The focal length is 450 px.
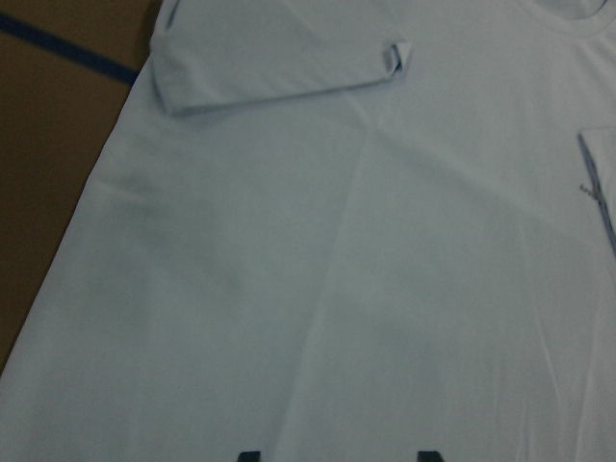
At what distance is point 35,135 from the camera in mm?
217

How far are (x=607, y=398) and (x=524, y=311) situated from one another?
11.0 centimetres

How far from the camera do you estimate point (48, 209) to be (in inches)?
8.48

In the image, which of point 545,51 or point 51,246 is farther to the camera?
point 545,51

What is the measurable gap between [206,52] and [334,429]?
230 mm

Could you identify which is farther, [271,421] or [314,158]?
[314,158]

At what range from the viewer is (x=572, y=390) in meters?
0.338

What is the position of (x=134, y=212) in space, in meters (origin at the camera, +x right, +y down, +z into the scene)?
(-0.090, -0.011, 0.232)

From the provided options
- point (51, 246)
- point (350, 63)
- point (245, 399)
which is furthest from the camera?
point (350, 63)

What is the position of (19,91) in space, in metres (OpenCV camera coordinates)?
(-0.141, -0.069, 0.217)

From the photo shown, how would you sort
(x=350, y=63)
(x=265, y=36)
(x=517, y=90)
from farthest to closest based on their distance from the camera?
(x=517, y=90) → (x=350, y=63) → (x=265, y=36)

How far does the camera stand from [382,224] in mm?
292

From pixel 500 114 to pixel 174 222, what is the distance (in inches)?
10.33

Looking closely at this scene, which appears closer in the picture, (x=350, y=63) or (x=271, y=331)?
(x=271, y=331)

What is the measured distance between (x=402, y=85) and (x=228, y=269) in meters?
0.179

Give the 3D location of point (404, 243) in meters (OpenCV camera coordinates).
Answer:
(0.064, 0.006, 0.297)

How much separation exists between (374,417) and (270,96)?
204mm

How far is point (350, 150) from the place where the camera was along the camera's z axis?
0.952ft

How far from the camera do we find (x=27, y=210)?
0.211 meters

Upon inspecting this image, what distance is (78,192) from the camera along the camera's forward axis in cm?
22.2

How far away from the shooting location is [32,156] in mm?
216

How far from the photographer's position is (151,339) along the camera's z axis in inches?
8.95

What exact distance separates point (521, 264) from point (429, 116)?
130 mm
